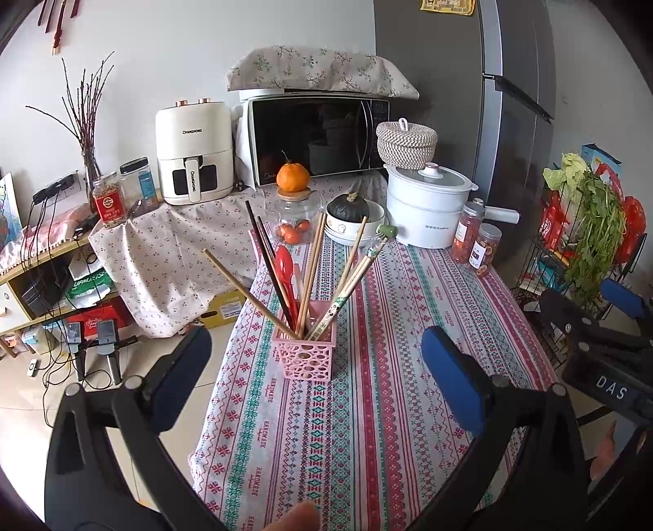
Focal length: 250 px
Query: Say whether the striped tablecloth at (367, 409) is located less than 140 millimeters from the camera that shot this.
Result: no
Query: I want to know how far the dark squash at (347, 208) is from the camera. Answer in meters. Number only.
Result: 0.593
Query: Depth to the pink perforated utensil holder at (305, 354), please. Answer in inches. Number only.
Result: 12.0
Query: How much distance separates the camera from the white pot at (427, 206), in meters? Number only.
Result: 0.534
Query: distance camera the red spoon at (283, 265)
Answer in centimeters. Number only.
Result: 31.2
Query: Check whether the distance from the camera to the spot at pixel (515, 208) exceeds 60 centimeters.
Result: yes
